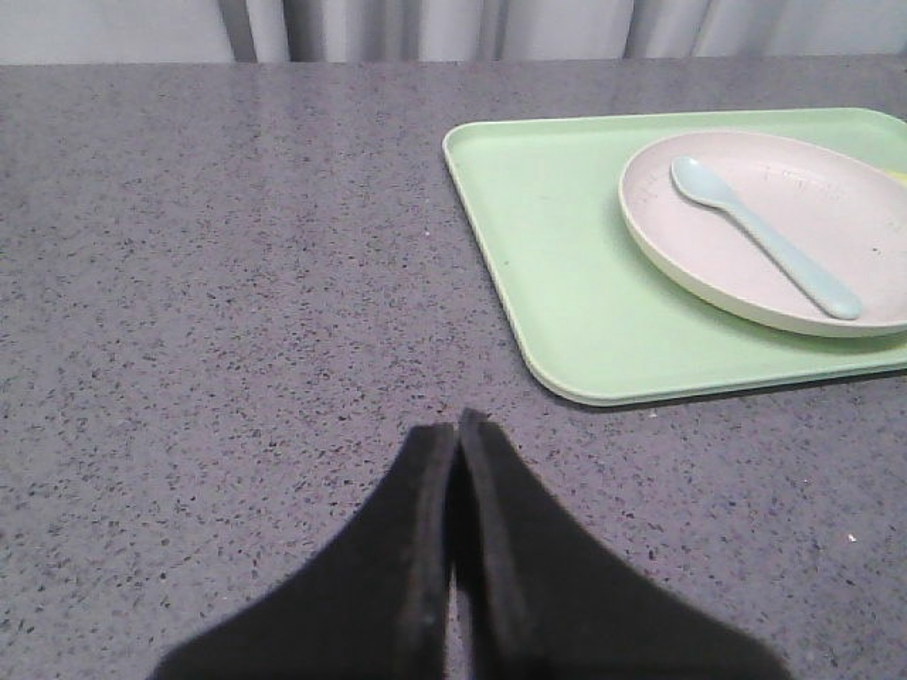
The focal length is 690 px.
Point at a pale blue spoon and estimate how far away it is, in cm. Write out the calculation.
Location: (765, 234)
Edges: (672, 163), (859, 315)
Size in the image = √((859 − 672)² + (315 − 163)²) = 241 px
True size ≈ 15.4 cm
Distance from the camera = focal length × true size ÷ size in the image = 690 × 15.4 ÷ 241 = 44.1 cm
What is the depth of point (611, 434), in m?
0.317
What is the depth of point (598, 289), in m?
0.391
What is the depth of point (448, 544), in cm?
9.9
